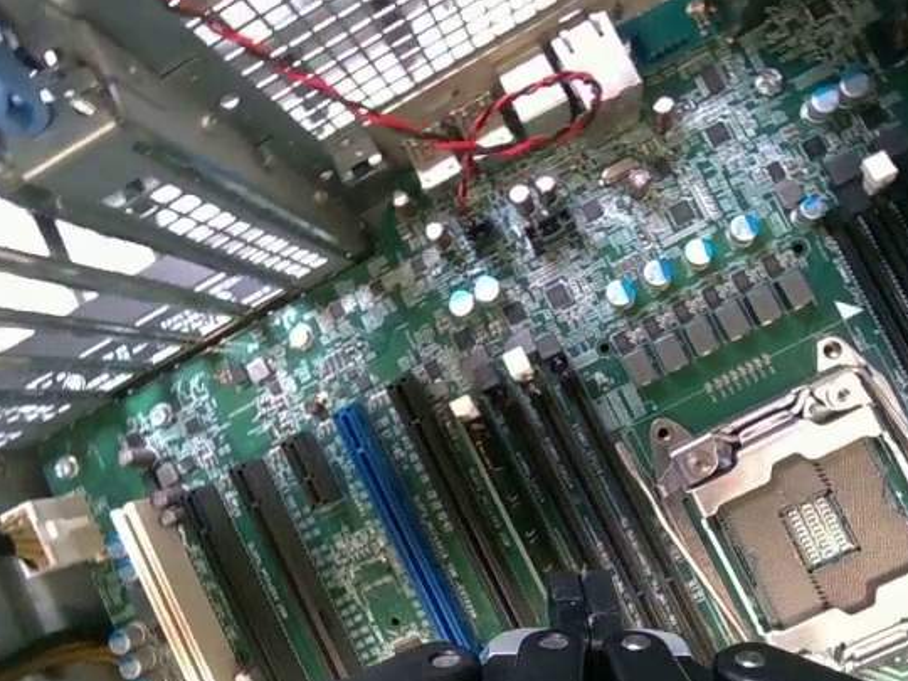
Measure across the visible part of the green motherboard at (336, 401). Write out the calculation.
Physical span ≈ 27.3 cm
Edge pixels: (62, 494), (832, 236)
Apparent span = √((832 − 62)² + (494 − 236)²) = 812 px
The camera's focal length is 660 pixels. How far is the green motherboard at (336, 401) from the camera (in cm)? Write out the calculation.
Depth = focal length × physical span / apparent span = 660 × 27.3 / 812 = 22.2 cm
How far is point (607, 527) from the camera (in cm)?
20.4
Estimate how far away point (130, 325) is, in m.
0.186
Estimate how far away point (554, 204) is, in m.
0.210
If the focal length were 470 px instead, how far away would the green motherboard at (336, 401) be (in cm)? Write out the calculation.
Depth = focal length × physical span / apparent span = 470 × 27.3 / 812 = 15.8 cm
